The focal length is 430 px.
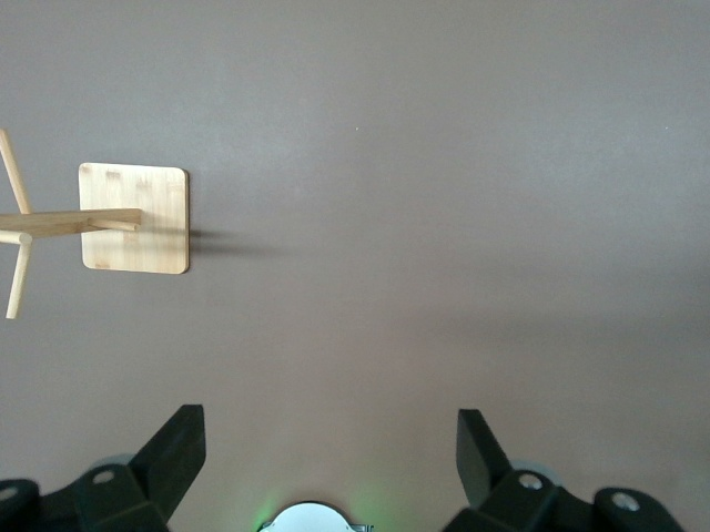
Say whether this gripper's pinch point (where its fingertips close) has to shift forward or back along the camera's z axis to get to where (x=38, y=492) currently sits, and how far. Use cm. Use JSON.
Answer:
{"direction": "back", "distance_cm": 6.1}

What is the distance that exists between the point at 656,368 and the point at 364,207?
0.533m

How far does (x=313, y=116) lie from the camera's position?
0.627m

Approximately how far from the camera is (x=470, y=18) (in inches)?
23.75

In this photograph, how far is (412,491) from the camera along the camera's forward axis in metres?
0.722

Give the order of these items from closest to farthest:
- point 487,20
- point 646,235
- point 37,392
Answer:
point 487,20, point 646,235, point 37,392

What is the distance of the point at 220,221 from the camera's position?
652mm

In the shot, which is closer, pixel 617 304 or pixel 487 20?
pixel 487 20

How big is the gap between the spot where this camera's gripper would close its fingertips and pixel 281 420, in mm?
581

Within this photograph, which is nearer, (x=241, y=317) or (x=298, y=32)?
(x=298, y=32)

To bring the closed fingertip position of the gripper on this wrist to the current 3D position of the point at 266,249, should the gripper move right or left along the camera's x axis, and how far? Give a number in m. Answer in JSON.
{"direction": "left", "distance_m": 0.130}

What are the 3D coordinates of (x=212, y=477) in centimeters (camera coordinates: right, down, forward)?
(-24.7, 34.9, 72.1)

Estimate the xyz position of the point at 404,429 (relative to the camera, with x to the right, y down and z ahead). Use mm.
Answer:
(75, 260, 703)

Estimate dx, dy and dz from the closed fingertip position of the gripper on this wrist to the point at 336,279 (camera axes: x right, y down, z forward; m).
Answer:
(-0.023, -0.048, 0.501)

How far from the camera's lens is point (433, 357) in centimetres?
68.3

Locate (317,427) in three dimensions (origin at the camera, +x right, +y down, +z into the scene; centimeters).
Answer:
(-6.7, 25.7, 70.4)

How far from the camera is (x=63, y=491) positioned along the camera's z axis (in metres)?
0.108

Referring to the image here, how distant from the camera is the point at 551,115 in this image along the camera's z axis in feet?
2.047

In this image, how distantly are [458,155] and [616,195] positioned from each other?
0.247 meters

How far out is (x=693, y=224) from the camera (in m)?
0.648

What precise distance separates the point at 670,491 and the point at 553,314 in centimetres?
37.8

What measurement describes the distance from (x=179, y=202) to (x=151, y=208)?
44 millimetres

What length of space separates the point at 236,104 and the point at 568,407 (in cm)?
70.1

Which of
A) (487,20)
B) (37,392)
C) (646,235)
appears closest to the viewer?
(487,20)

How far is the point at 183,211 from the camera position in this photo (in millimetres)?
640

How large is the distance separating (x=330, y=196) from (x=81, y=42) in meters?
0.418

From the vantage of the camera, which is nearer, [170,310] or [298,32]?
[298,32]
